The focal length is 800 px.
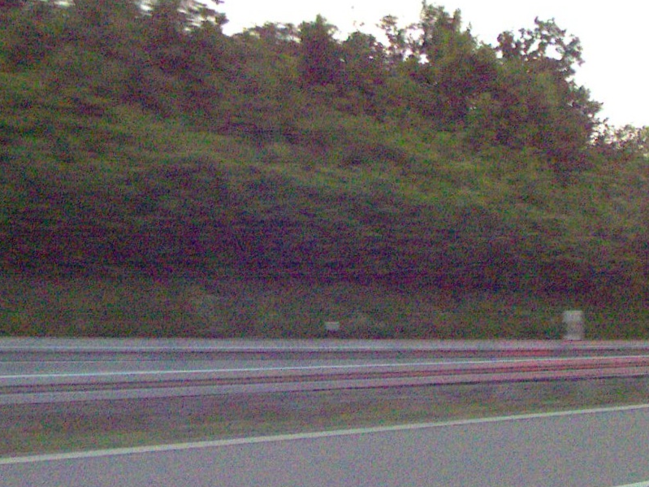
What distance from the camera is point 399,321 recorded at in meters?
27.8

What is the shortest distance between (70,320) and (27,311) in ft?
3.79

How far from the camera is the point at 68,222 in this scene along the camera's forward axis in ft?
74.6

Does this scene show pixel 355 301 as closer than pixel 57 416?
No

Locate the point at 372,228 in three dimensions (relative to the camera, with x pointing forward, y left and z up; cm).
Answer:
(2951, -175, 53)

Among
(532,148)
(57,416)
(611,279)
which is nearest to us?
(57,416)

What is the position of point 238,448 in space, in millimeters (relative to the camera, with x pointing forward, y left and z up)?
(8673, 950, -2172)

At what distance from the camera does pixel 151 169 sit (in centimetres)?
2467

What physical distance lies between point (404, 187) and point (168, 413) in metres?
21.5

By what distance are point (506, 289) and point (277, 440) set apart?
24.9 meters

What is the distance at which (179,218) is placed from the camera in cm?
2456

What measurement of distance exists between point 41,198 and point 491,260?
721 inches

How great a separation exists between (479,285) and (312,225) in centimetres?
870

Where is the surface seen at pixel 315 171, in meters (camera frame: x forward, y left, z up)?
(28.62, 0.34, 2.41)

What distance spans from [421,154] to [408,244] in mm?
5162

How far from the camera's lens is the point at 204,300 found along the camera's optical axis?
24317 millimetres

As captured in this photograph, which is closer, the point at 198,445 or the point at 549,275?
the point at 198,445

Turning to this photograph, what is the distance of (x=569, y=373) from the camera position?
13.9m

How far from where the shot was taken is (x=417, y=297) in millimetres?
30155

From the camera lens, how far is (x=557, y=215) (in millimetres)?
36023

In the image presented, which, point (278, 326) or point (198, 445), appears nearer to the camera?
point (198, 445)

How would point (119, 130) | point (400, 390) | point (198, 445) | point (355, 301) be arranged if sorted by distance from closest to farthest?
point (198, 445)
point (400, 390)
point (119, 130)
point (355, 301)

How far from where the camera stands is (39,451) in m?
8.30
